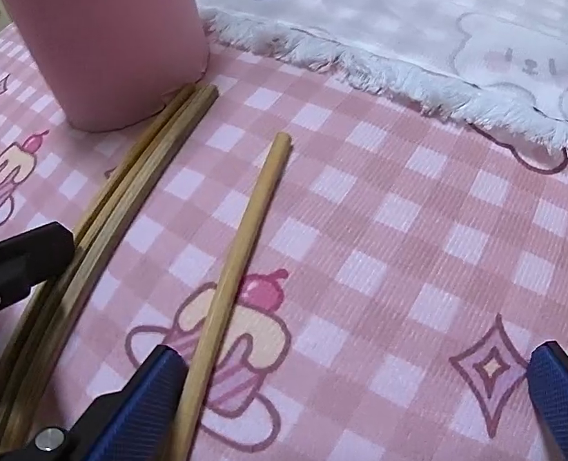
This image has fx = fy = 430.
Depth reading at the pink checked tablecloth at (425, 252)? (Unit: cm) 12.8 cm
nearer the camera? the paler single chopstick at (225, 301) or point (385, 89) the paler single chopstick at (225, 301)
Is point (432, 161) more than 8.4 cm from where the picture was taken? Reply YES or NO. YES
